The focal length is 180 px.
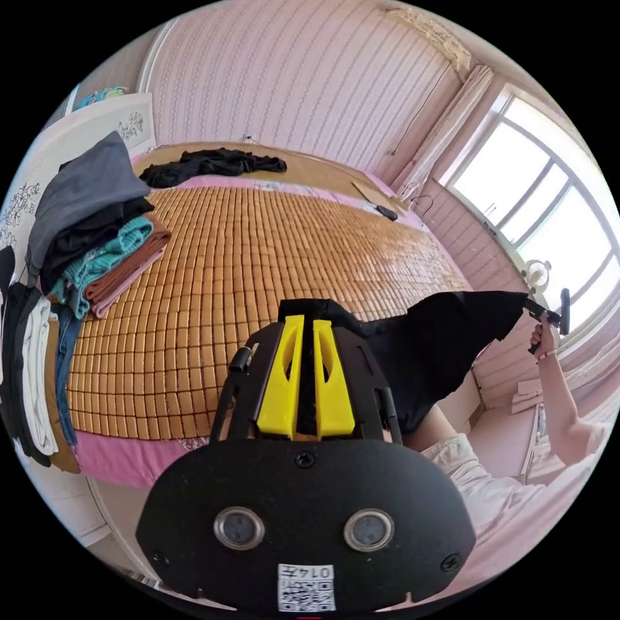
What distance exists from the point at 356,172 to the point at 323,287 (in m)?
1.822

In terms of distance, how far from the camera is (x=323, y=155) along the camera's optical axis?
5.154ft

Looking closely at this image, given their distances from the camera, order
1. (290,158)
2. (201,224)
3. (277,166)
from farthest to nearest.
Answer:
(290,158)
(277,166)
(201,224)

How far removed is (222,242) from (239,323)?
0.926 feet

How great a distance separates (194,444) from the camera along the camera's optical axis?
0.243 meters

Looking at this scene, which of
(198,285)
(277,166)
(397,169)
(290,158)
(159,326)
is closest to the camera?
(159,326)

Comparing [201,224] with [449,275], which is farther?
[449,275]

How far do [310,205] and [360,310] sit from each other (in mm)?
593

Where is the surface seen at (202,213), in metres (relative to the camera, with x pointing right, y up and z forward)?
(-0.396, 0.358, 0.556)

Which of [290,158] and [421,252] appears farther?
[290,158]

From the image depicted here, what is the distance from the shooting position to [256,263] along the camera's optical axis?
508 mm

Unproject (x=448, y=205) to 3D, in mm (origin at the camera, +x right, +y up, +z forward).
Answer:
(1583, 1218, 1535)

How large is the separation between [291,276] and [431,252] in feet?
3.656

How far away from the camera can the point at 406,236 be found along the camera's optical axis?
1036 mm

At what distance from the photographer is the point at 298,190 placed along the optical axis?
2.880 ft

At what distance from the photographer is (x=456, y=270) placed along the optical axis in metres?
1.129

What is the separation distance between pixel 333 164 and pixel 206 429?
6.929ft

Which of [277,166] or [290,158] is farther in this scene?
[290,158]

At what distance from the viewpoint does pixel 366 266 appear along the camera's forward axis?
27.20 inches

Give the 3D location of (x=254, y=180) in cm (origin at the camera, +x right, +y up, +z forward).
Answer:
(-29.5, 69.2, 81.2)

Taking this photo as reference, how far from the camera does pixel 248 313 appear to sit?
41.9 cm

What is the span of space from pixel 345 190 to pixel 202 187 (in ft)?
2.984

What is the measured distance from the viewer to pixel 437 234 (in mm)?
1686
